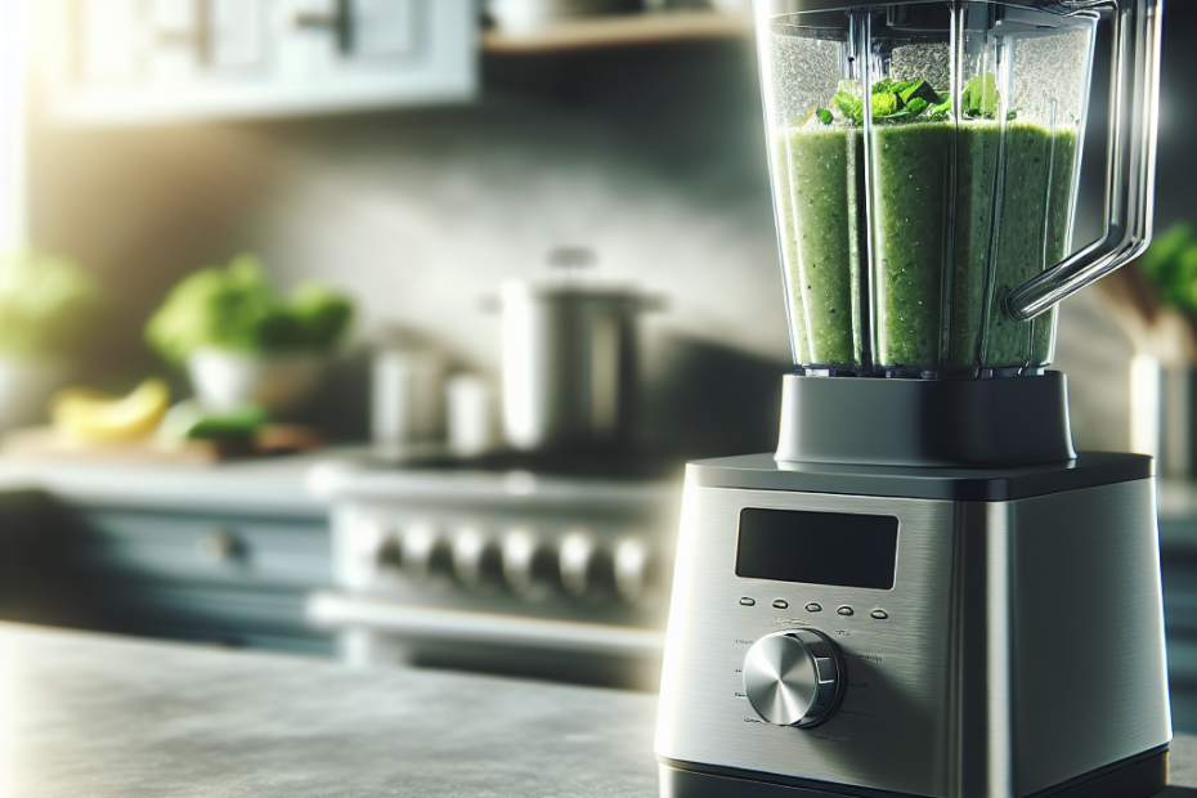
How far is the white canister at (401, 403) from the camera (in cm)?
258.8
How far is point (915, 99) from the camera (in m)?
0.74
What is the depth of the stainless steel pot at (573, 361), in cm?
231.2
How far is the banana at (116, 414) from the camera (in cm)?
258.2
